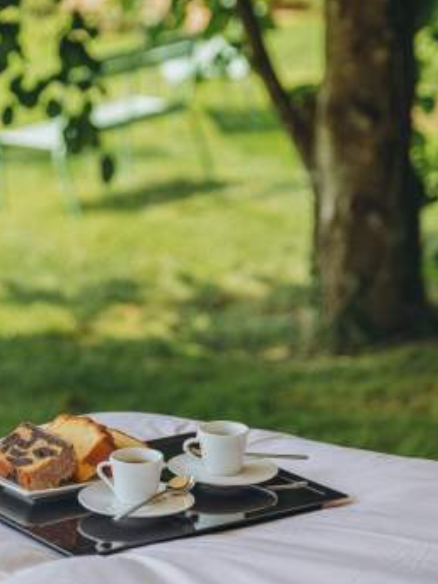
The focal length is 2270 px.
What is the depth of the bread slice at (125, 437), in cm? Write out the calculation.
Edge pixels: (111, 436), (145, 443)
Physical size ~ 4.1 cm
Size in pixels = sqrt((145 - 111)**2 + (443 - 436)**2) = 35 px
Distance from the camera = focal length * physical size / size in pixels = 2270 * 4.1 / 35 = 265.9 cm
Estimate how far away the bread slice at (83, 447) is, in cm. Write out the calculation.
Edge pixels: (61, 415), (94, 476)
Physical size ~ 8.1 cm
Size in pixels = sqrt((94 - 61)**2 + (476 - 415)**2) = 69 px
Distance from the camera = focal length * physical size / size in pixels = 2270 * 8.1 / 69 = 266.5 cm
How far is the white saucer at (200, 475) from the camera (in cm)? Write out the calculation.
Edge pixels: (166, 467), (277, 474)
Physical size ~ 12.8 cm
Size in pixels = sqrt((277 - 166)**2 + (474 - 467)**2) = 111 px
Distance from the camera = focal length * physical size / size in pixels = 2270 * 12.8 / 111 = 261.8 cm
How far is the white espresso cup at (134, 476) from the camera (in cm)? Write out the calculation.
Edge pixels: (97, 473), (162, 473)
Physical size ~ 7.1 cm
Size in pixels = 162 - 97 = 65 px
Distance from the camera = focal length * physical size / size in pixels = 2270 * 7.1 / 65 = 248.0 cm
